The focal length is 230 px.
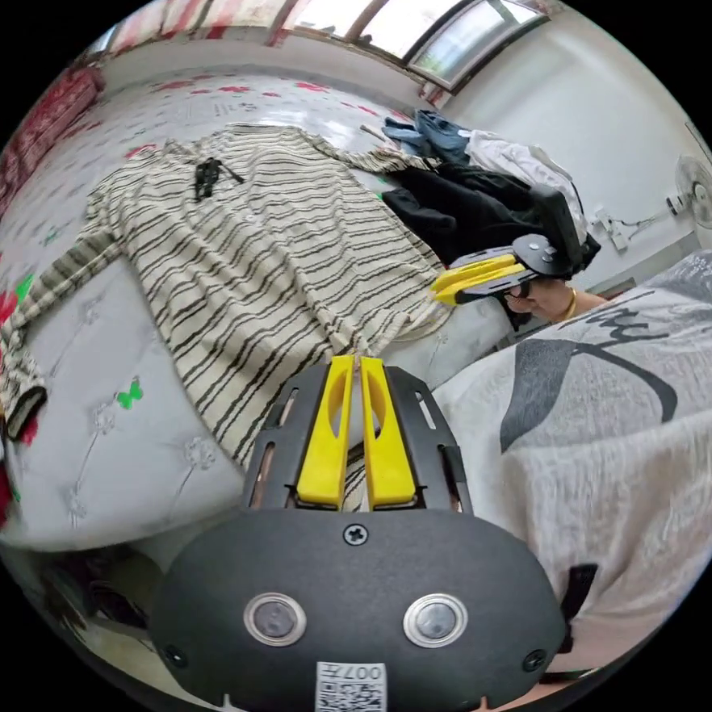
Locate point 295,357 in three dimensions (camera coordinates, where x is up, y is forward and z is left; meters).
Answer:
(-0.001, 0.249, 0.068)

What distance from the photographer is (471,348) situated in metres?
0.448

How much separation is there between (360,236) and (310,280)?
0.155m

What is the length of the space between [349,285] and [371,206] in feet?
0.802

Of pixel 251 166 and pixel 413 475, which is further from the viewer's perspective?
pixel 251 166

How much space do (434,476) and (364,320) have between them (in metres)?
0.271

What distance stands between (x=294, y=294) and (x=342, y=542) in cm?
28.5

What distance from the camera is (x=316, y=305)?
289 millimetres

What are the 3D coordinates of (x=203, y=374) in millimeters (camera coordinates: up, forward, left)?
(-19, 214, 166)

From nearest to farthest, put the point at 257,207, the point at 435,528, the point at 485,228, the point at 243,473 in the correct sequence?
1. the point at 435,528
2. the point at 243,473
3. the point at 257,207
4. the point at 485,228

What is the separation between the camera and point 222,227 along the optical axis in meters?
0.265

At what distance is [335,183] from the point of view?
0.408 meters

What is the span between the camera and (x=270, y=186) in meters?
0.328

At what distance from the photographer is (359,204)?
41.7 cm

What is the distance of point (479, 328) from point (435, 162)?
1.637 ft

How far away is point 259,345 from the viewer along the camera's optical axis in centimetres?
24.6

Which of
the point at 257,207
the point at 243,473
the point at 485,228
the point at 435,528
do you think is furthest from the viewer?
the point at 485,228

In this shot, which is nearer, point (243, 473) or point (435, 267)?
point (243, 473)

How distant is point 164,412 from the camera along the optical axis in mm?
181

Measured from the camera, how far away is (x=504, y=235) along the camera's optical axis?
0.444 metres

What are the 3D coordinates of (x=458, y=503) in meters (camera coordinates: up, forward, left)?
(-0.046, 0.058, -0.032)

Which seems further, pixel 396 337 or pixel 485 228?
pixel 485 228

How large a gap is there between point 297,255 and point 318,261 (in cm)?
3.2
